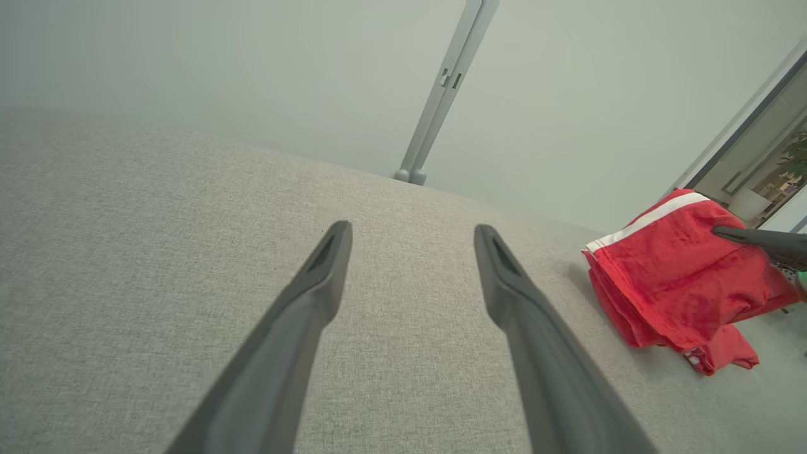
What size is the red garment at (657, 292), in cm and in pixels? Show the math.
Physical size: about 14.5 cm
Edges: (612, 321), (738, 244)
Size in pixels = sqrt((738 - 612)^2 + (321 - 244)^2) = 148 px
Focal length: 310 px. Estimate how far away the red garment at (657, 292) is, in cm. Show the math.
Depth = focal length * physical size / size in pixels = 310 * 14.5 / 148 = 30.4 cm
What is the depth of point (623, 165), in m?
0.927
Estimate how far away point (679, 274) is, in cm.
31.7
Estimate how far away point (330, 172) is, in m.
0.405
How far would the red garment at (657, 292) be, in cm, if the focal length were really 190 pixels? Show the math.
Depth = focal length * physical size / size in pixels = 190 * 14.5 / 148 = 18.6 cm
